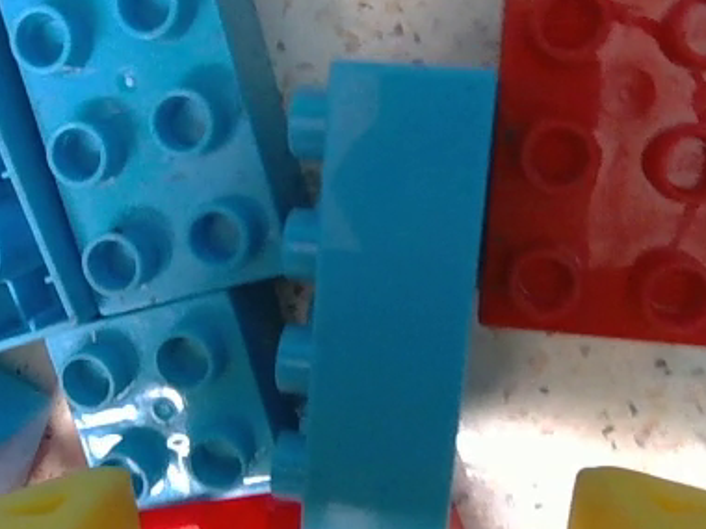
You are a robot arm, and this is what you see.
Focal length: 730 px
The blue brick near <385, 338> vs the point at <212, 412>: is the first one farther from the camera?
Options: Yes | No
No
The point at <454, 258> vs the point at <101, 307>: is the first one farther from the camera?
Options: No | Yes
No
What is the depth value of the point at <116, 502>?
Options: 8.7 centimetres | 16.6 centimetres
8.7 centimetres
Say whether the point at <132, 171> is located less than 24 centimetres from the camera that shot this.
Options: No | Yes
Yes
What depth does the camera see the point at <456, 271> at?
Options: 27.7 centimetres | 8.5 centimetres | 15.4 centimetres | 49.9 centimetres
8.5 centimetres
